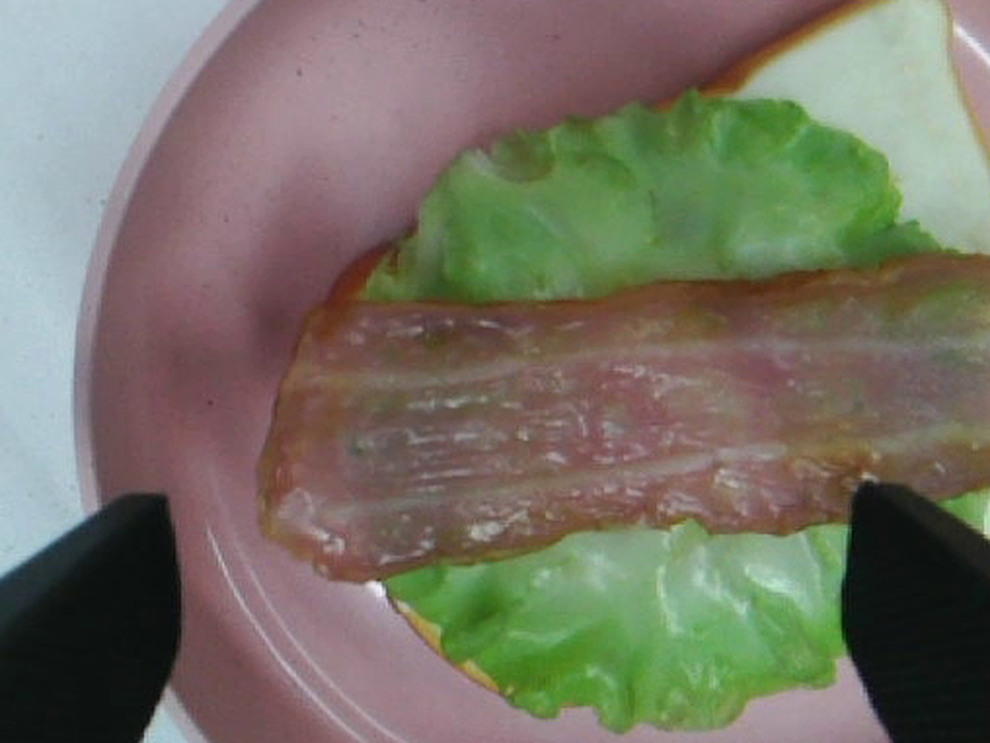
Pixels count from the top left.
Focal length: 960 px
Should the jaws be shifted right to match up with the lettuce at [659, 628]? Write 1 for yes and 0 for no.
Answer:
1
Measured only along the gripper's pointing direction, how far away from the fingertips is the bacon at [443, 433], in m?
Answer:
0.032 m.
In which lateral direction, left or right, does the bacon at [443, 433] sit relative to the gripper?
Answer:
Left.
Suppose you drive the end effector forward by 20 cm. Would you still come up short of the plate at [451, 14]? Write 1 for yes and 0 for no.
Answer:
0
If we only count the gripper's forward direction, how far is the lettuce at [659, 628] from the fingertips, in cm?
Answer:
4.0 cm.
